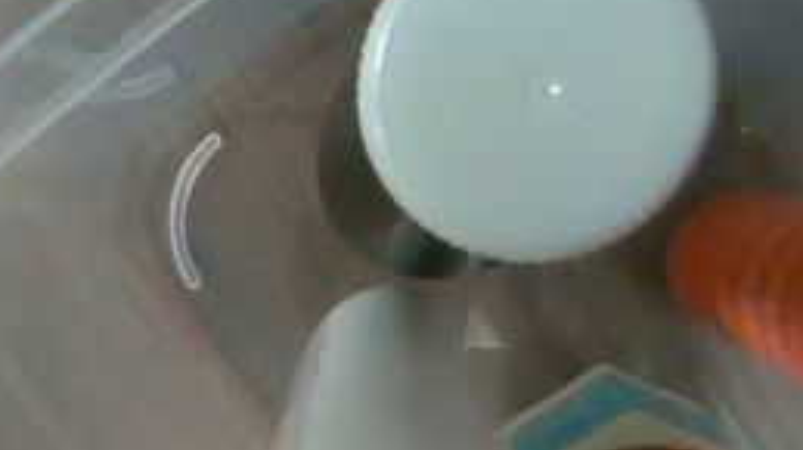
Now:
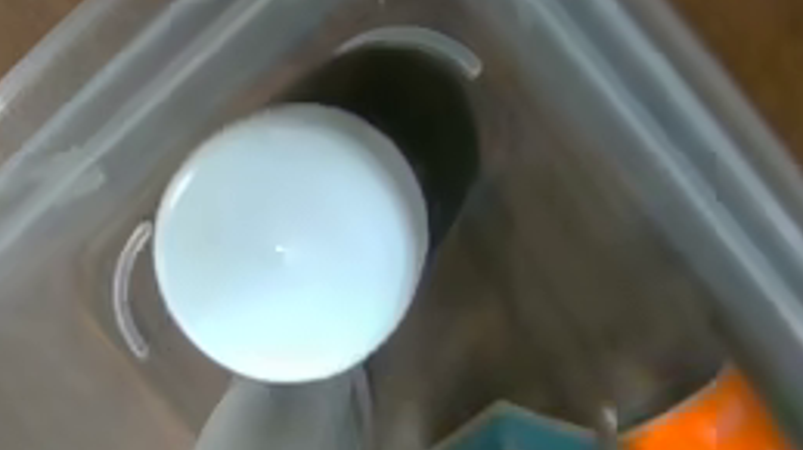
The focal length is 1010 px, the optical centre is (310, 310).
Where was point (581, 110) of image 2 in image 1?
hidden
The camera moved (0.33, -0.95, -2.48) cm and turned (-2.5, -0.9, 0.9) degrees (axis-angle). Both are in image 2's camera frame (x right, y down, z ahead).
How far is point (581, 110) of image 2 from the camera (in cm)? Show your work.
Match in image 1: hidden, so can't triangulate
Depth by eye ~ 21.3 cm
